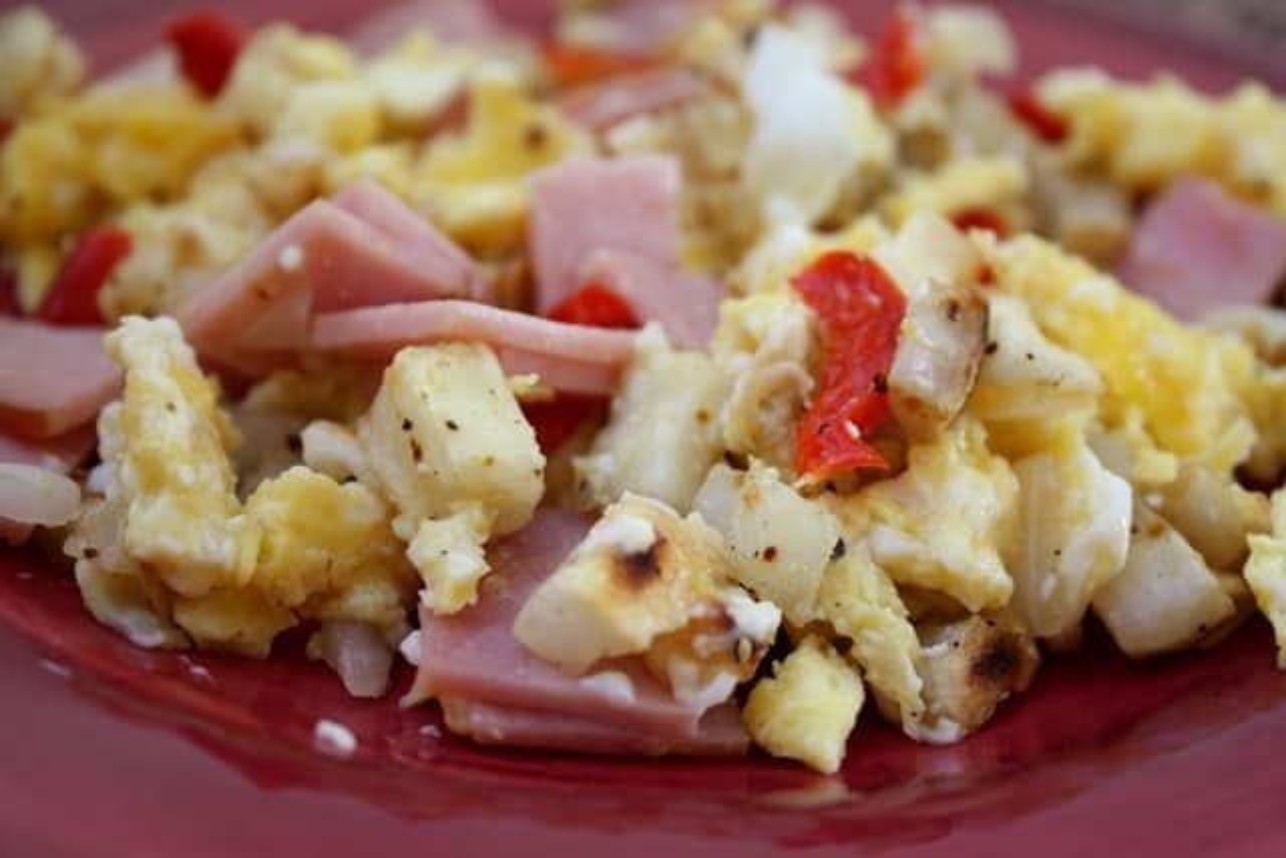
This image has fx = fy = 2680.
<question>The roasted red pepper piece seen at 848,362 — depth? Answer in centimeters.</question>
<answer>About 19.9 cm.</answer>
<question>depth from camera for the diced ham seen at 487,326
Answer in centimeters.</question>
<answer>Somewhere near 19.7 cm.</answer>
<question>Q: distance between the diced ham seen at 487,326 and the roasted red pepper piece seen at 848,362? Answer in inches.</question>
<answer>Roughly 1.1 in in a straight line.</answer>
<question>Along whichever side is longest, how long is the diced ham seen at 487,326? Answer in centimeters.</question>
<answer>About 2.4 cm, I think.</answer>
